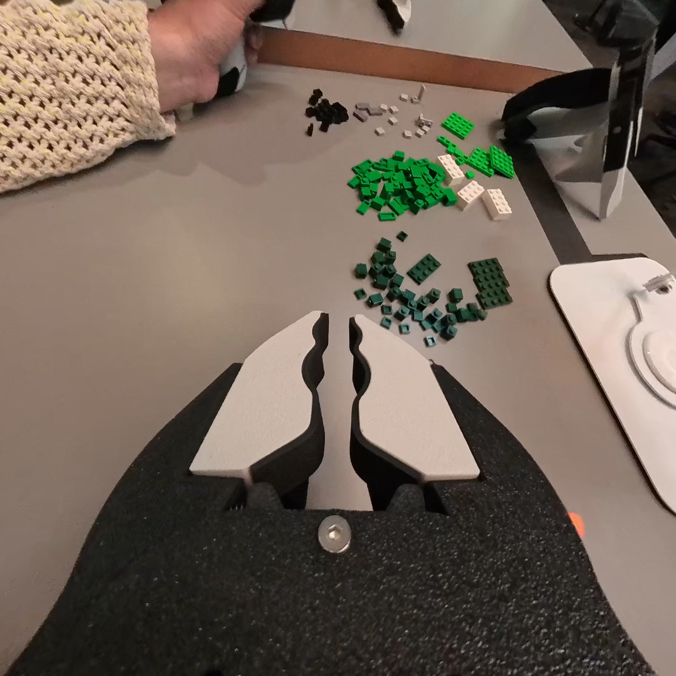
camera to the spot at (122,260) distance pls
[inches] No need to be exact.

8

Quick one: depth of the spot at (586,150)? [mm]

306

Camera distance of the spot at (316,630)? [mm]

40

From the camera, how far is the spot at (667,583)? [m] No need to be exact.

0.20

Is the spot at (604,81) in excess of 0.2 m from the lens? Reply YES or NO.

YES.

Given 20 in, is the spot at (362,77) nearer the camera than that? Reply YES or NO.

YES.

